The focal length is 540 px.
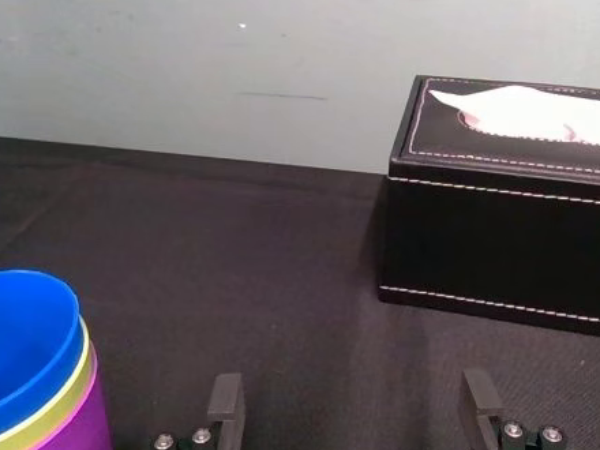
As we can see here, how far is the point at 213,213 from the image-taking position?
403 millimetres

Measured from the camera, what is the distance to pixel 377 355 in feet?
0.945

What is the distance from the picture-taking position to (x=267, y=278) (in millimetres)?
341

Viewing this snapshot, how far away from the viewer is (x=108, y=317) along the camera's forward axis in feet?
1.045

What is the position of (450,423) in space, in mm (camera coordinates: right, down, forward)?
(71, 94, 252)

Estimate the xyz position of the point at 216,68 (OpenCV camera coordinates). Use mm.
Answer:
(-111, -208, 714)

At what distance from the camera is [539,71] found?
0.602m

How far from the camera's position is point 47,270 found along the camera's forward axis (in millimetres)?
355

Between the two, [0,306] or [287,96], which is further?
[287,96]

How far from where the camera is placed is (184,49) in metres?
0.711

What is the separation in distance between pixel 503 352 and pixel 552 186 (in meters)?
0.095

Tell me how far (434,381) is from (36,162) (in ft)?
1.267

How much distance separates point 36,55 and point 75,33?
0.084 meters

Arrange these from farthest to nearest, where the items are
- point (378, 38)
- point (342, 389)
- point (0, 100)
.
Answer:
point (0, 100) > point (378, 38) > point (342, 389)

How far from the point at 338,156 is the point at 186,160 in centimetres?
30.9

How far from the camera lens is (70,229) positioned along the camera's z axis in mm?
392

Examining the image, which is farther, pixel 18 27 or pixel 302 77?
pixel 18 27

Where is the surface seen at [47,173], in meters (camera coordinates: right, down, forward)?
(-0.214, -0.043, 0.459)

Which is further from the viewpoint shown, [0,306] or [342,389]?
[342,389]

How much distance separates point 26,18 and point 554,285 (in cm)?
76.8

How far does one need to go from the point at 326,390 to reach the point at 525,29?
49.2 cm

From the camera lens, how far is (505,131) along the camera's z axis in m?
0.289

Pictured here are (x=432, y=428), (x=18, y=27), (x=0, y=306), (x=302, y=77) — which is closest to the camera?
(x=0, y=306)
